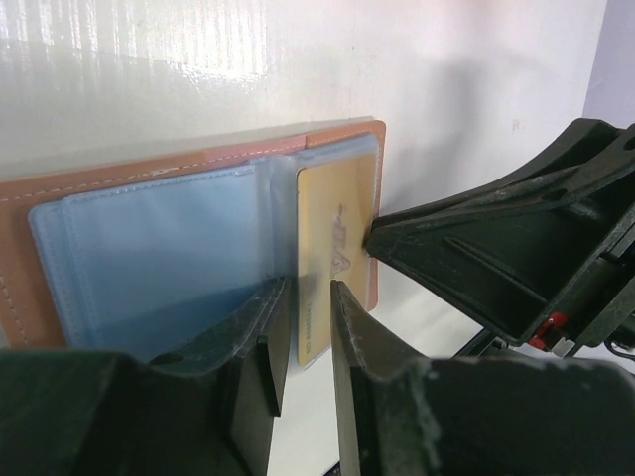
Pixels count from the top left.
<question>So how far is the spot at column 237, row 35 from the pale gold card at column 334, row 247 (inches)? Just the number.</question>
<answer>3.6</answer>
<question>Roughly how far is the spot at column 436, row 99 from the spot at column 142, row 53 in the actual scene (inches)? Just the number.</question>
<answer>6.8</answer>
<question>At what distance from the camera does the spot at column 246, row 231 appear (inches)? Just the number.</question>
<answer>5.4</answer>
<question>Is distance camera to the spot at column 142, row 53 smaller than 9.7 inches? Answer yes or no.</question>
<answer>Yes</answer>
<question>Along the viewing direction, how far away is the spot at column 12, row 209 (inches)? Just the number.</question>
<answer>3.5</answer>
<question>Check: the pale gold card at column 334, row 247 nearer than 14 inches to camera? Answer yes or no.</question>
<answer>Yes</answer>
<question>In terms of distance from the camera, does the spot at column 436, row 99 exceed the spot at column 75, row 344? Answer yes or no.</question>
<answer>Yes</answer>
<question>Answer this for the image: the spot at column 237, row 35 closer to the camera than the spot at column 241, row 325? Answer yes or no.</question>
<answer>No</answer>
